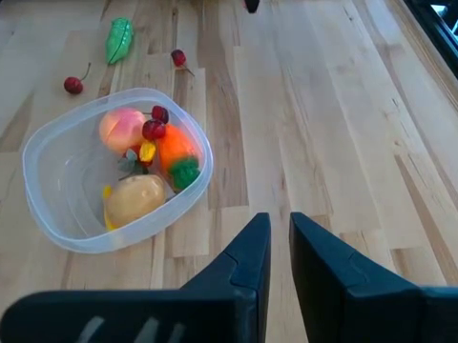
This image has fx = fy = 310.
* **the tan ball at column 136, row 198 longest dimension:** 6.0 cm.
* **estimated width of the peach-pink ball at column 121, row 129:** 4.6 cm.
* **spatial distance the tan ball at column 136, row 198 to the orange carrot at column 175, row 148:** 7.0 cm.
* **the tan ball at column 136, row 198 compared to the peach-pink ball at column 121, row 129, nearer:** The tan ball.
